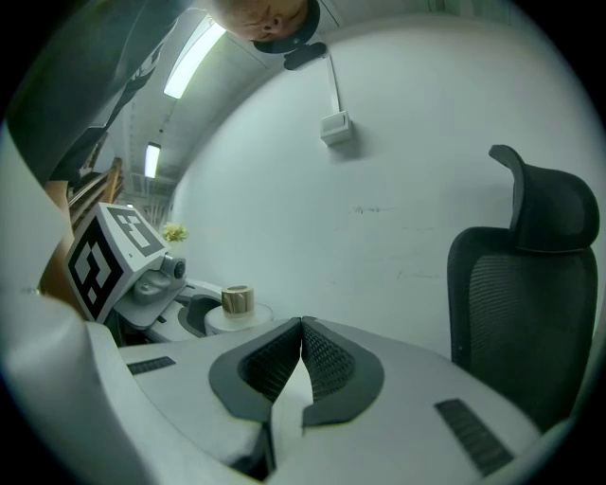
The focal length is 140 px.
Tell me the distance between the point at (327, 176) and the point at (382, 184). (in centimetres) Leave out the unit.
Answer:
14.7
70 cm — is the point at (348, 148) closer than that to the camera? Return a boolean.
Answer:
True
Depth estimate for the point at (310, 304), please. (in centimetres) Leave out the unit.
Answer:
38.4
